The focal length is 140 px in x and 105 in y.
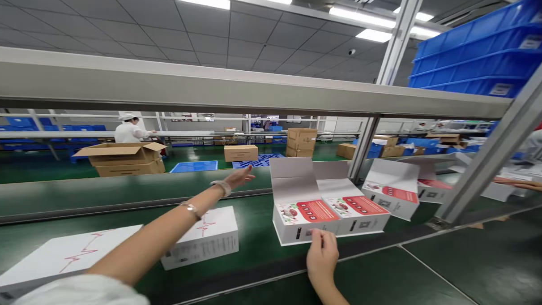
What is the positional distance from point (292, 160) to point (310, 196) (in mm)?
171

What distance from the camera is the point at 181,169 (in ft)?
4.612

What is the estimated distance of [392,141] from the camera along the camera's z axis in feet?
13.166

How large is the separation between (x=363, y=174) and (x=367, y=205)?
0.365 metres

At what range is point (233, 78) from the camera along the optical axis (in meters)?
0.161

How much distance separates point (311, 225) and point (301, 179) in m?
0.174

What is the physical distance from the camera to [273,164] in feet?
1.583

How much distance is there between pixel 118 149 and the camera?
1.603m

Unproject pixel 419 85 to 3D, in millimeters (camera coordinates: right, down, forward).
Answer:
(462, -278, 465)

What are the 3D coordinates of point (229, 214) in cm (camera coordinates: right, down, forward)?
(-11.2, 22.2, 36.9)

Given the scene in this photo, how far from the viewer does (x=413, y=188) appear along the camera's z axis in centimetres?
59.3

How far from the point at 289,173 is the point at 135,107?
43.6 centimetres

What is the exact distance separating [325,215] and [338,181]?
22.3 cm

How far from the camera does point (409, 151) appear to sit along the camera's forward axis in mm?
4835

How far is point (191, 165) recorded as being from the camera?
57.84 inches

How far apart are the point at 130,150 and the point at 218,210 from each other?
81.30 inches

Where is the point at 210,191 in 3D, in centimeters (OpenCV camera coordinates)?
(-13.5, 11.5, 29.8)

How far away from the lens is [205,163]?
60.12 inches
